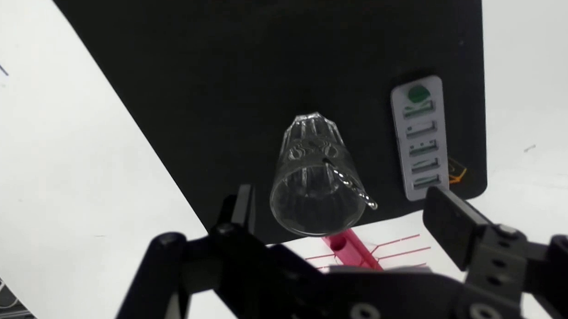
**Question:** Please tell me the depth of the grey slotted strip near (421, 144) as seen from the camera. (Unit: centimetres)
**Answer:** 35.6 centimetres

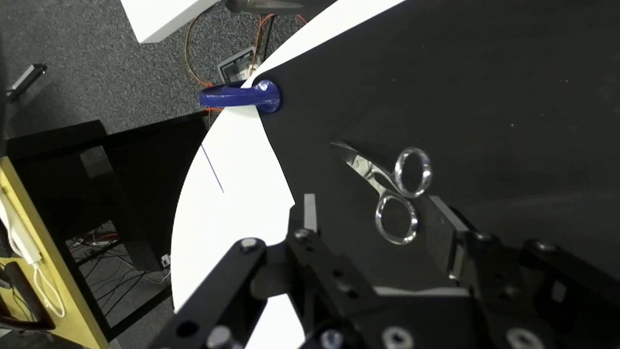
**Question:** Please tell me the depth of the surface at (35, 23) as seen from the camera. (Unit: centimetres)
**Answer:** 190.1 centimetres

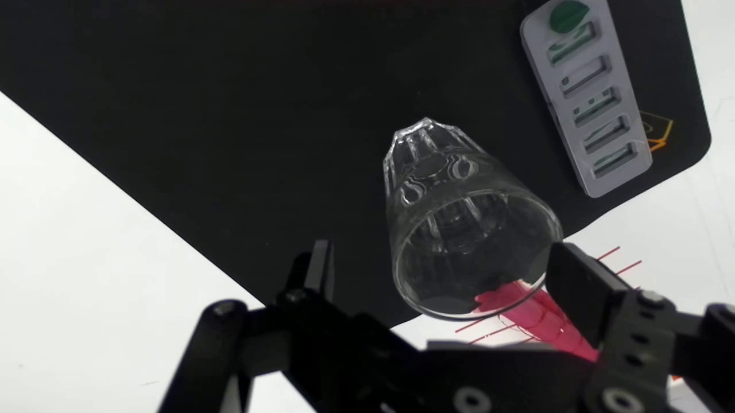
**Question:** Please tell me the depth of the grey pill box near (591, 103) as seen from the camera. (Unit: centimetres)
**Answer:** 26.5 centimetres

